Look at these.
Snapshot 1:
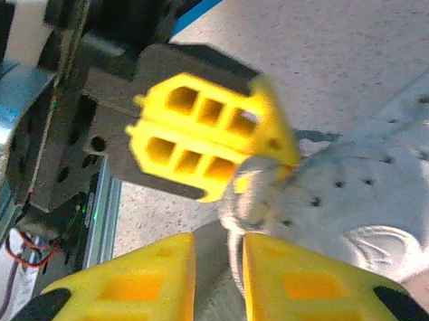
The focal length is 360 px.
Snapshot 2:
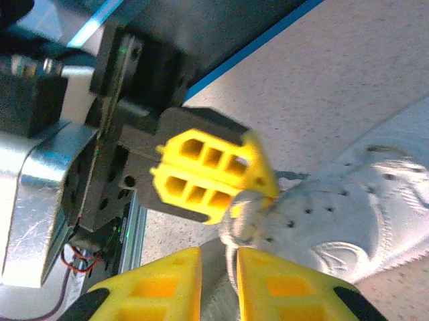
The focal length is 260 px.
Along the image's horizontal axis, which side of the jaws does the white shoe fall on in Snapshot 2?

right

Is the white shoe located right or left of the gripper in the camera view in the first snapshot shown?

right

